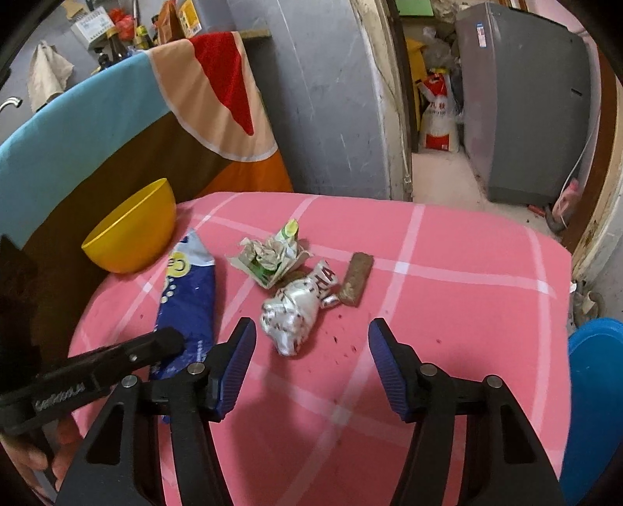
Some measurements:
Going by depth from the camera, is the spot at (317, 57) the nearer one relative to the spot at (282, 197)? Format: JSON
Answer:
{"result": false}
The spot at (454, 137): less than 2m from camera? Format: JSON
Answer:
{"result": true}
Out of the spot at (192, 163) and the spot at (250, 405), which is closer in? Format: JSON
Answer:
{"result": "spot at (250, 405)"}
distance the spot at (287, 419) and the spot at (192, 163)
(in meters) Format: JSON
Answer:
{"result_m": 0.359}
